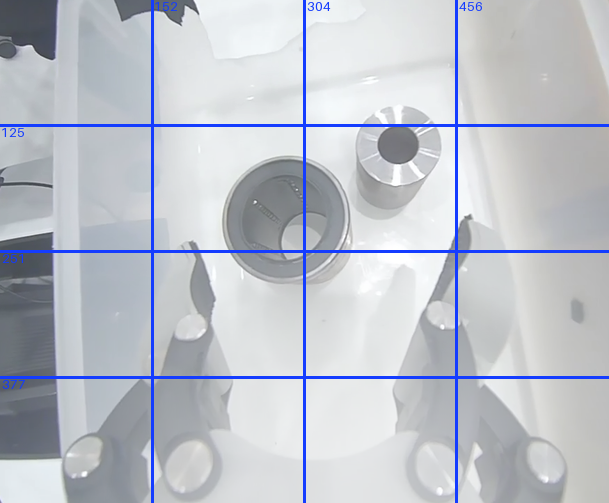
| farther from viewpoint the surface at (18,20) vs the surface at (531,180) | surface at (18,20) |
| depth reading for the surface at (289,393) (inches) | 7.6 |
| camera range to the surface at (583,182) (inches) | 4.2 |
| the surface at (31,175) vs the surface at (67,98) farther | surface at (31,175) |
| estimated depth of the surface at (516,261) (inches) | 6.6 |
